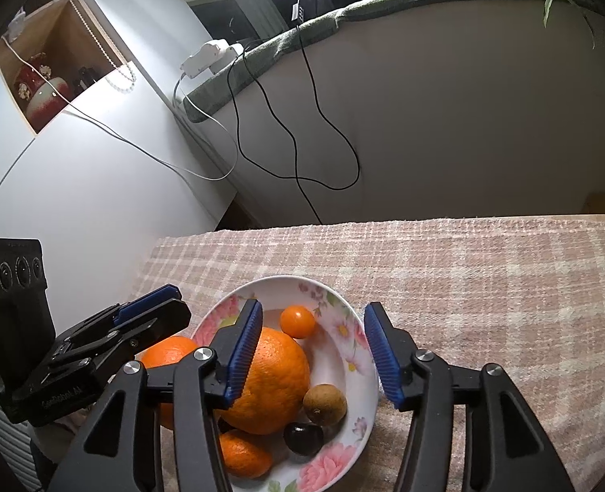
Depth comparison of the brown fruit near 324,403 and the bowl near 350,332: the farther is the bowl.
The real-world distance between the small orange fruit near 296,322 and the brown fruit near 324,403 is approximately 6.2cm.
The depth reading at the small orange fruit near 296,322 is 16.6cm.
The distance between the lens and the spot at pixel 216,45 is 36.6cm.
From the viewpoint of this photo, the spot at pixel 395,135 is 41.2cm away.
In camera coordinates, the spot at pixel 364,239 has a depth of 22.6cm.
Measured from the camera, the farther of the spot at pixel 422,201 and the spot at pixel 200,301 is the spot at pixel 422,201.
